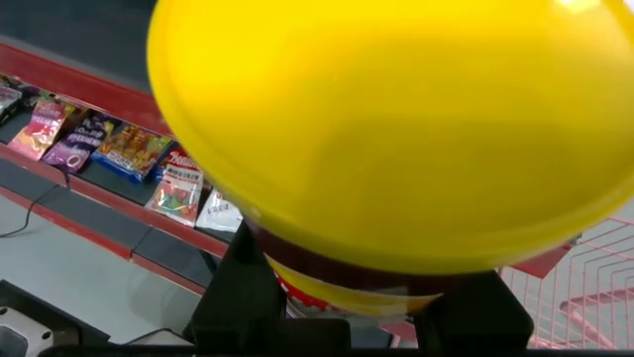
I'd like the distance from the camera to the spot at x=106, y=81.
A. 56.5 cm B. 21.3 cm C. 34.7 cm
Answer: C.
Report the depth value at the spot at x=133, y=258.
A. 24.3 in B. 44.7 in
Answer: B.
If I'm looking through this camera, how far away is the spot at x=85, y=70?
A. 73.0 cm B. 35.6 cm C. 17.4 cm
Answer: B.
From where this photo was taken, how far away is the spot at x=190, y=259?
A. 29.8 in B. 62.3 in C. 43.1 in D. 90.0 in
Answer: C.
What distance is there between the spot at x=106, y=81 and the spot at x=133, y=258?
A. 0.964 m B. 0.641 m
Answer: A.
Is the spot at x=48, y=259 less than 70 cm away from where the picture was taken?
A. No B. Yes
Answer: A.
